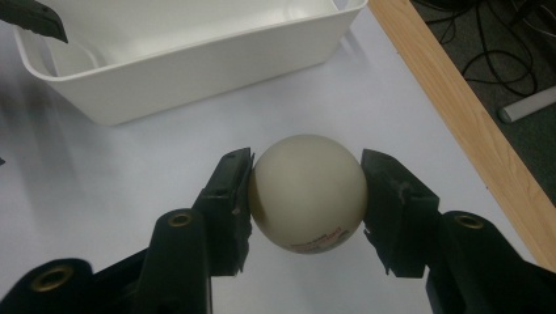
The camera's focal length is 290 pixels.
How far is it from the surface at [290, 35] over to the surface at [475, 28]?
1523 mm.
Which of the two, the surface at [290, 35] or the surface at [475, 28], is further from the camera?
The surface at [475, 28].
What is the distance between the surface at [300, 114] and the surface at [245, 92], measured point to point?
65 mm.
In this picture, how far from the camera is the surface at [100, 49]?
288 mm.
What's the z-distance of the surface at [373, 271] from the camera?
280 mm.
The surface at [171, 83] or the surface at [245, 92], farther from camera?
The surface at [245, 92].
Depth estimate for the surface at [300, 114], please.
318 mm.
